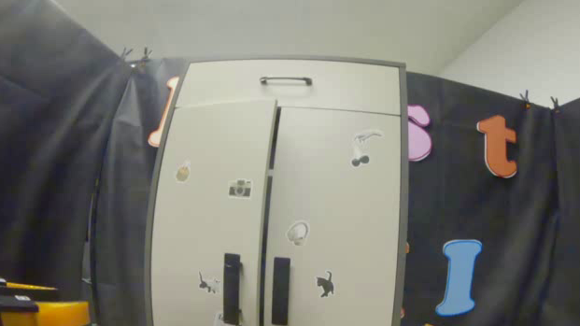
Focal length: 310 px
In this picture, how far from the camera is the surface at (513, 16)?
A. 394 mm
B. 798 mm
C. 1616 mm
C
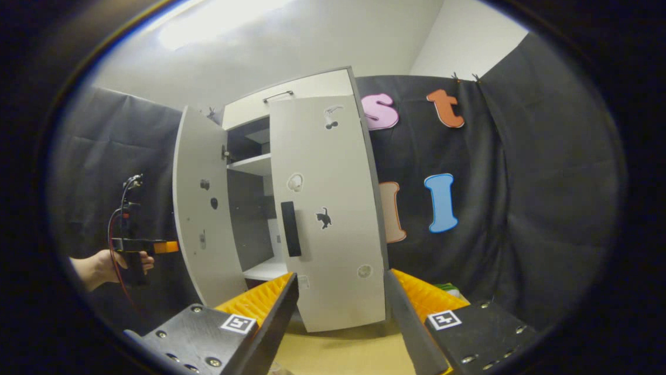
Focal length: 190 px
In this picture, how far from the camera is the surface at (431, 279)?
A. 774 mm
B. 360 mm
A
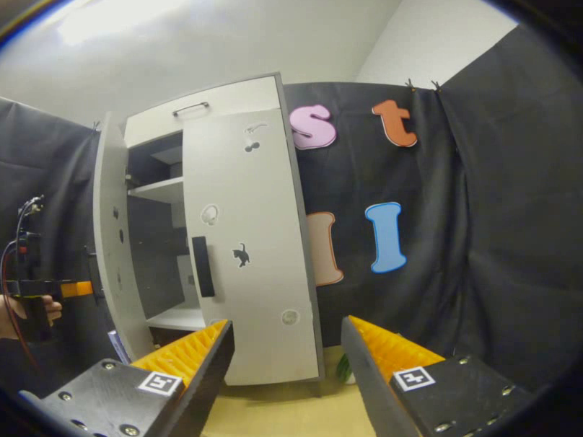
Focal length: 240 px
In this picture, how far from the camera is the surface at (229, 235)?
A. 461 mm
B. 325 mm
A
